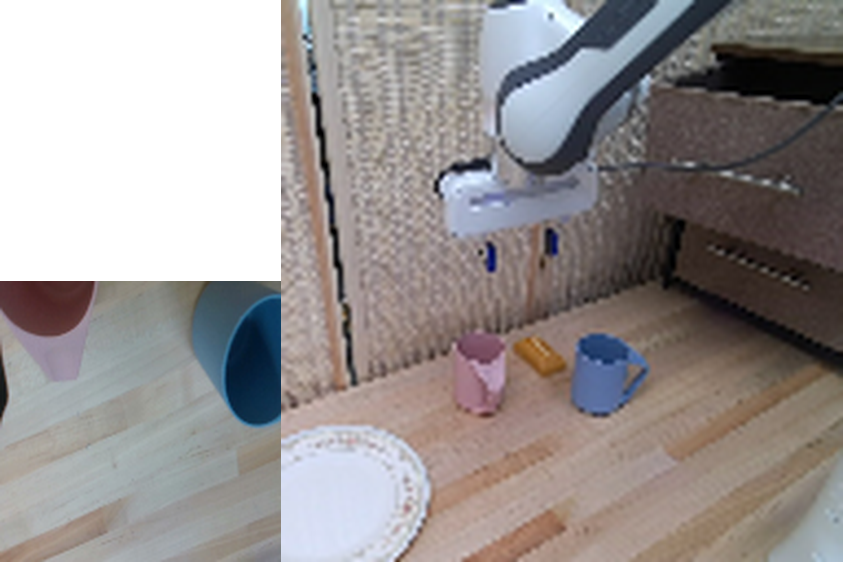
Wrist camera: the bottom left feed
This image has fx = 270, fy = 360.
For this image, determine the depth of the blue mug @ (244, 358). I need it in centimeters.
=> 31.8
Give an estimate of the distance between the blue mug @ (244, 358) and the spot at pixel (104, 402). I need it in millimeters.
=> 170
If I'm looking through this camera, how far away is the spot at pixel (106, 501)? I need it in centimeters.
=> 37.6
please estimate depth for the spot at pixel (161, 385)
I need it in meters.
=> 0.329
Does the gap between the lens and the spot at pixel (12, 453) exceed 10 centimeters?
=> yes
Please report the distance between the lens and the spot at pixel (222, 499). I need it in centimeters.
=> 40.0
